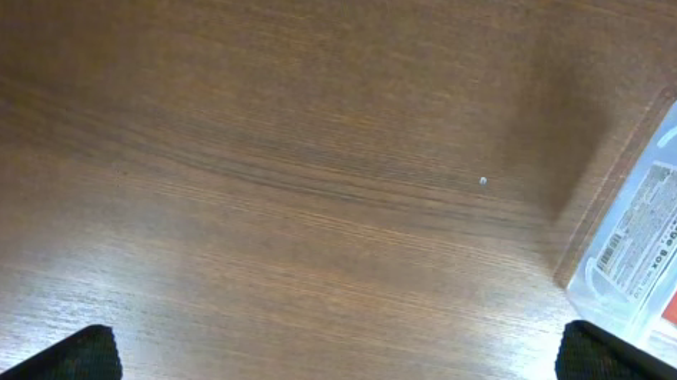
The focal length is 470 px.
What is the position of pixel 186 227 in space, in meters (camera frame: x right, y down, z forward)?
(-0.113, 0.028, 0.348)

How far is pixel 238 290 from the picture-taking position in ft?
1.18

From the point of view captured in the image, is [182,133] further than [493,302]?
No

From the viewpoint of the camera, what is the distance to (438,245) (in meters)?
0.34

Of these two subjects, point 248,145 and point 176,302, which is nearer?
point 248,145

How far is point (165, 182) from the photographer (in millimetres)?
340

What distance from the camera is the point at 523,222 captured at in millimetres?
337

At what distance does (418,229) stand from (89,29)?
0.881 feet

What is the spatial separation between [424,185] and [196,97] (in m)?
0.17

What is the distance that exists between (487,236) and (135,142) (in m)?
0.26

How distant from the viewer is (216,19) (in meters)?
0.31

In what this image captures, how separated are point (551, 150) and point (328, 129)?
0.16 meters

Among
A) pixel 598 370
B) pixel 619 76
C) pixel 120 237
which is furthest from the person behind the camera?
pixel 120 237

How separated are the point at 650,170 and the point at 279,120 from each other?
0.25 metres

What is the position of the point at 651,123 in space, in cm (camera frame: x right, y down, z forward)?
(21.6, -4.6, 31.6)

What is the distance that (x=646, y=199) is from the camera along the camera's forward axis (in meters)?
0.30

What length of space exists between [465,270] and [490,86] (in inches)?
5.34

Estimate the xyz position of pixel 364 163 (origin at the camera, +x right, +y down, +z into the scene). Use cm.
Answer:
(1.8, -1.9, 33.0)

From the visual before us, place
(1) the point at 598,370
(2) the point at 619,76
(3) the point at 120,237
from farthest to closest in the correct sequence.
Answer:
(3) the point at 120,237
(2) the point at 619,76
(1) the point at 598,370

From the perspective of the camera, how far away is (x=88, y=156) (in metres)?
0.34

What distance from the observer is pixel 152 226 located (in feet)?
1.14

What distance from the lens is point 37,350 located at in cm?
38.0

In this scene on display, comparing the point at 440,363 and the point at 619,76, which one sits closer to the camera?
the point at 619,76
